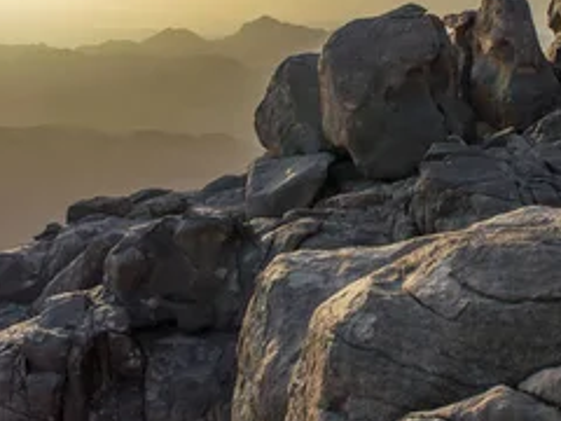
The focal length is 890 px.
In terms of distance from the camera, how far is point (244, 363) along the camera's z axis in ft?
53.7

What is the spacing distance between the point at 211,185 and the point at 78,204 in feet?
26.2

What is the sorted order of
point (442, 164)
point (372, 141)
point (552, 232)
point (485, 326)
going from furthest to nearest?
1. point (372, 141)
2. point (442, 164)
3. point (552, 232)
4. point (485, 326)

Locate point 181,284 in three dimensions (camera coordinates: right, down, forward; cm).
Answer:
(-366, 272, 3417)

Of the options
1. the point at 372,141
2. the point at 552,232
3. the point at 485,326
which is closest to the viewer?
the point at 485,326

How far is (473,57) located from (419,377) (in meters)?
45.1

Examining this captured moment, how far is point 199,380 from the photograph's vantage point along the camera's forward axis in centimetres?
3141

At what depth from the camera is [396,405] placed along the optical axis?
11114 millimetres

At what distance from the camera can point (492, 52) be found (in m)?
51.5

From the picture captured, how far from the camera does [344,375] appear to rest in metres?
11.5

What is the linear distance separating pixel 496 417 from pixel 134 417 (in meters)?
22.6

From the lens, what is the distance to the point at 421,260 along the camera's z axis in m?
13.0

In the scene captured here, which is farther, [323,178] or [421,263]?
[323,178]

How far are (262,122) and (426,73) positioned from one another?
1138 cm

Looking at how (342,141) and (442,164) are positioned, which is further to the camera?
(342,141)

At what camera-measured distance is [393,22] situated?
160ft

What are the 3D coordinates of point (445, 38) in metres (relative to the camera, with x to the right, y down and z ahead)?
(9.30, -9.69, 48.91)

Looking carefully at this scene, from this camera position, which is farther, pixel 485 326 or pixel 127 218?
pixel 127 218

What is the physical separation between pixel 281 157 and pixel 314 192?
615cm

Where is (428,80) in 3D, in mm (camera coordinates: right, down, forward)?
(8262, -7205, 48421)

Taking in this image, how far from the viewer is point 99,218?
51.5m

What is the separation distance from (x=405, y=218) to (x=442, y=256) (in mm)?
25315

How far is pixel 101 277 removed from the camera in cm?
3953
